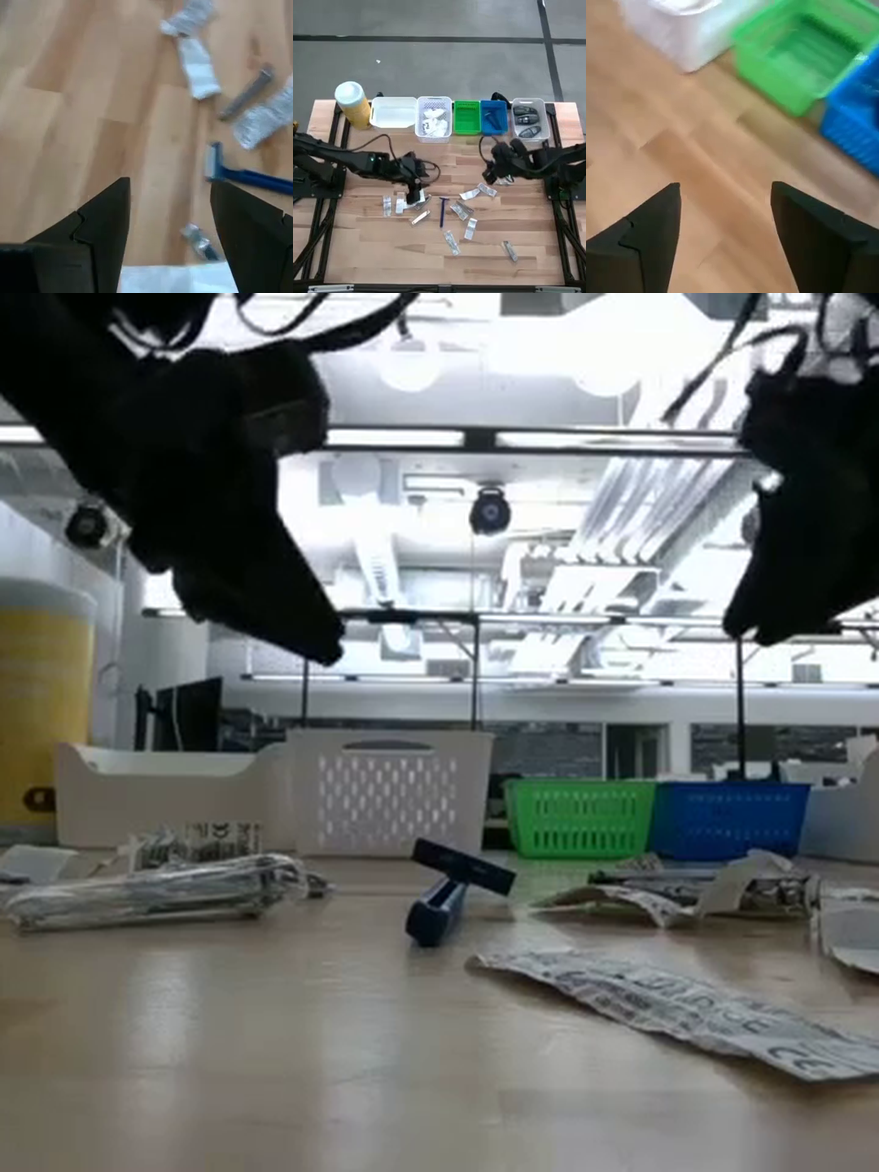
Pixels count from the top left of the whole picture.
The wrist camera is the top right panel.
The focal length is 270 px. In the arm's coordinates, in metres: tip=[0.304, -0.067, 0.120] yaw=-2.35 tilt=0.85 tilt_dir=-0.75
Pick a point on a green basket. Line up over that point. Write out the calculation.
Green basket: at (807, 50)
Where the gripper would land: (722, 241)
Gap right in the image ≈ 0.113 m
Gap up in the image ≈ 0.227 m
Image right, in the arm's axes = (cos(yaw), sin(yaw)) = (cos(-2.35), sin(-2.35)) = (-0.703, -0.711)
Image up, in the arm's axes = (-sin(yaw), cos(yaw)) = (0.711, -0.703)
Move = gap right × image right + gap up × image up = 0.113 × (-0.703, -0.711) + 0.227 × (0.711, -0.703) = (0.082, -0.240) m
New position = tip + move = (0.304, -0.067) + (0.082, -0.240) = (0.386, -0.307) m
Length of the move = √(0.082² + (-0.240)²) = 0.254 m
Lined up before moving (within 0.02 m)? 0.254 ≥ 0.02, so no
